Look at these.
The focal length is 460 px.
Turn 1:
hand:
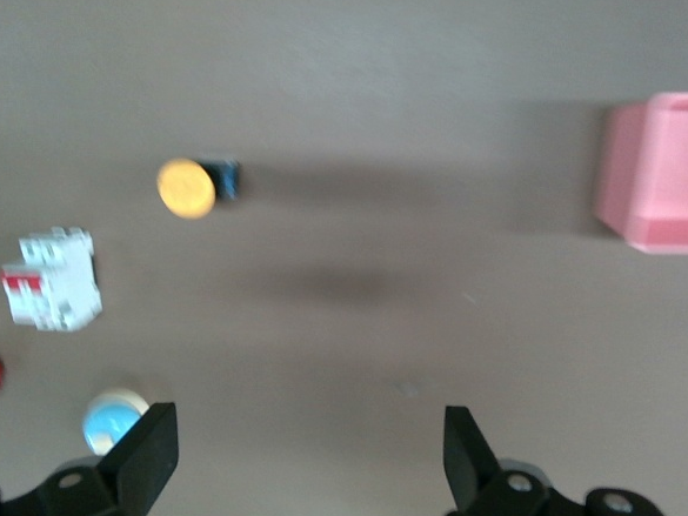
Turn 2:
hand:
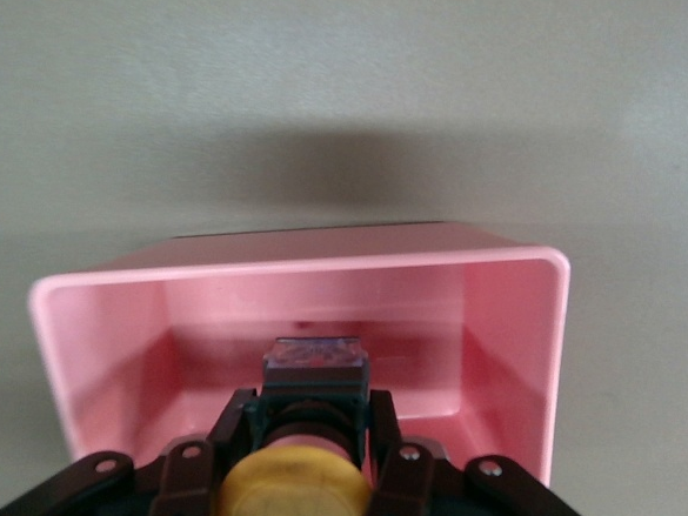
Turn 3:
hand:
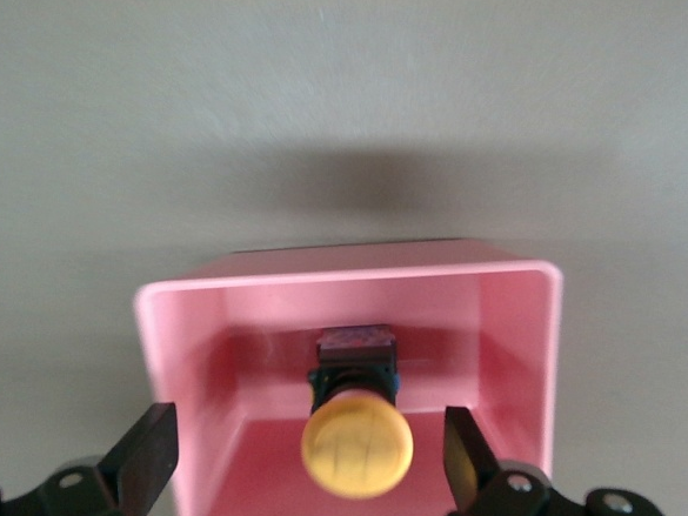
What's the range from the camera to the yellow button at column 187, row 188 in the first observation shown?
About 0.321m.
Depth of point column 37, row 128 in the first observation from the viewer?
About 0.389m.
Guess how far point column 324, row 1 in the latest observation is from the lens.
About 0.203m.
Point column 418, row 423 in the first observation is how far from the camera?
About 0.459m.
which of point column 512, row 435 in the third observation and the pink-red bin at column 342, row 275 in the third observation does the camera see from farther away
Point column 512, row 435 in the third observation.
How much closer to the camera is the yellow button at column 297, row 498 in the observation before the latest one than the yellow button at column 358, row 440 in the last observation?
0.058m.
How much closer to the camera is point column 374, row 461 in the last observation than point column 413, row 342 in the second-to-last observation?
0.051m.
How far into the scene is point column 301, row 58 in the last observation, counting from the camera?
About 0.209m.
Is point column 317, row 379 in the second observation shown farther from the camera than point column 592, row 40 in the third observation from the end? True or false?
False.
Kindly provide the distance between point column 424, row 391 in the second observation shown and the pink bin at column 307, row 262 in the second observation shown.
About 0.117m.
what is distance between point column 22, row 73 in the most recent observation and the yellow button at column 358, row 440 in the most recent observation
About 0.223m.
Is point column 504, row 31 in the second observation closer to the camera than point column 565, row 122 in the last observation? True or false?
True.
